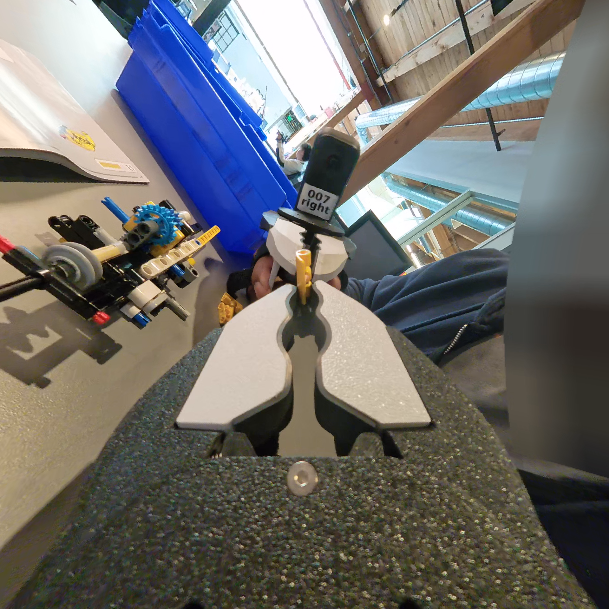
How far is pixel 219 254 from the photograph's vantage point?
30.3 cm

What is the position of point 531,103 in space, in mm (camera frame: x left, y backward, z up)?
(-2372, -2667, 2094)

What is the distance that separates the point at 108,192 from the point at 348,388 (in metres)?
0.24

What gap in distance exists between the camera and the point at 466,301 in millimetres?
349

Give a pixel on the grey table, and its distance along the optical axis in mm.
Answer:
(49,412), 101 mm

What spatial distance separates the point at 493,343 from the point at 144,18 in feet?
1.82

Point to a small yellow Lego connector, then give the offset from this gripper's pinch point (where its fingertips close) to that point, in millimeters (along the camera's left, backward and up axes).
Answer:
(302,275), offset (0, 22, 4)

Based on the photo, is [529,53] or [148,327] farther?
[529,53]

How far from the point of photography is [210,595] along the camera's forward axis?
1.46 inches

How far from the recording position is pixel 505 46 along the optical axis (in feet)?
4.63

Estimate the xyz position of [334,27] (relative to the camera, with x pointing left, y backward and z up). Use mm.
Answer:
(-514, -4332, 4702)

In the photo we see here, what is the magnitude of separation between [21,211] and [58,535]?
15.5cm

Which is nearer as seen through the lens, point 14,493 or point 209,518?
point 209,518

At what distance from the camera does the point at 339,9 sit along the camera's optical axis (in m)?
4.26

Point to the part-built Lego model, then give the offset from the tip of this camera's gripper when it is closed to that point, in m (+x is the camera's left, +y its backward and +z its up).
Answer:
[99,263], offset (0.086, 0.036, 0.008)

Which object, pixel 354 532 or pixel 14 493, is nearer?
pixel 354 532

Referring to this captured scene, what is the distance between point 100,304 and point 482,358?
343 millimetres

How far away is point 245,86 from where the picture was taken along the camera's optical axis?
4.96 meters

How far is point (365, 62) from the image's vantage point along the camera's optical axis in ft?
15.51

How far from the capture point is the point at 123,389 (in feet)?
0.42
